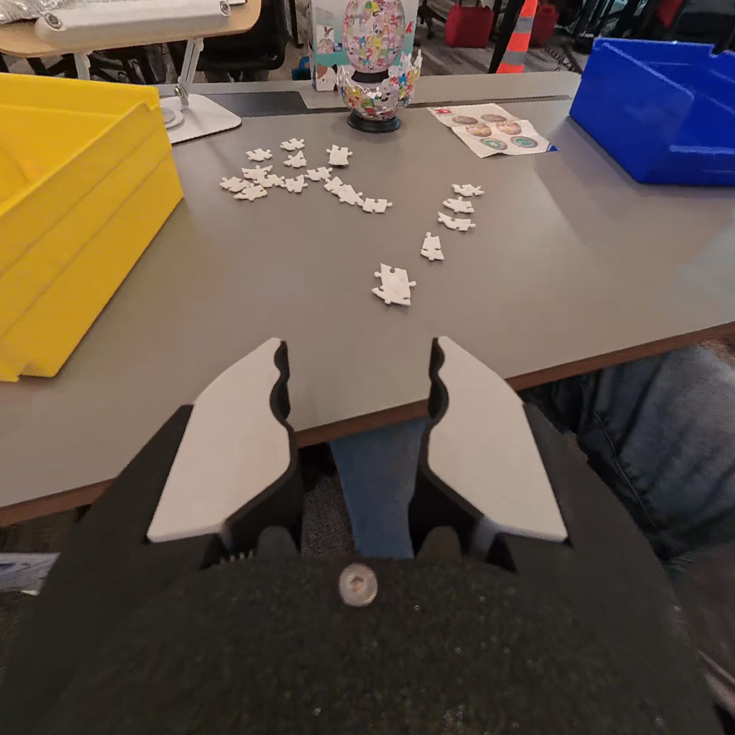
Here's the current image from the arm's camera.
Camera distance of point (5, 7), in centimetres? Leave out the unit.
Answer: 28.5
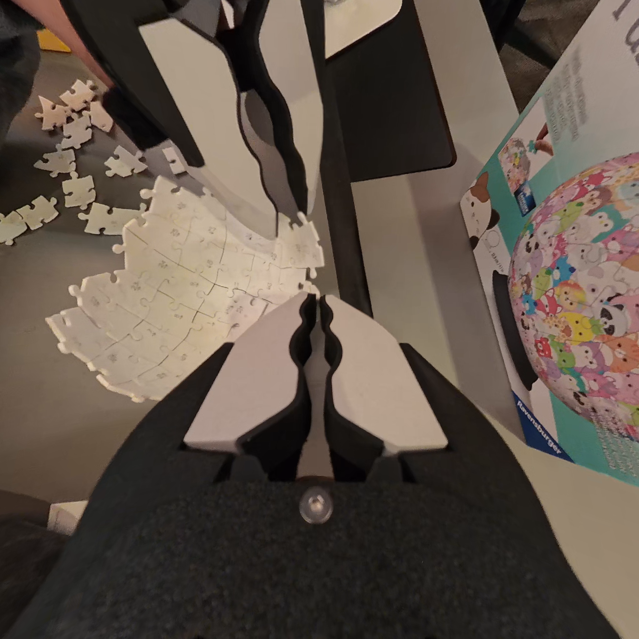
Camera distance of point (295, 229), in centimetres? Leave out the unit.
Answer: 17.3
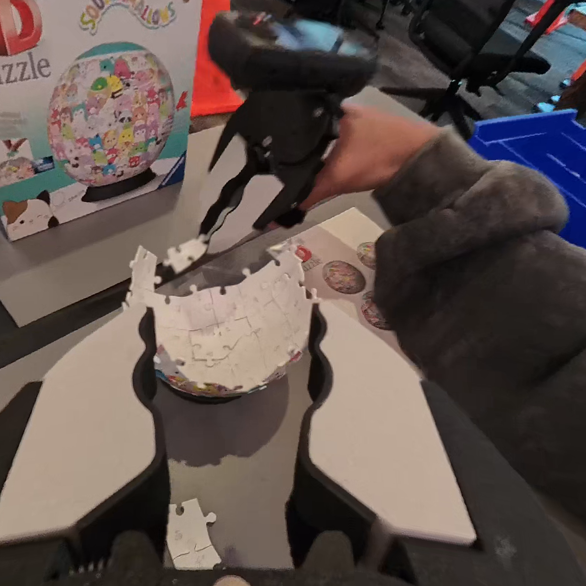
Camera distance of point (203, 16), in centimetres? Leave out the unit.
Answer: 165.3
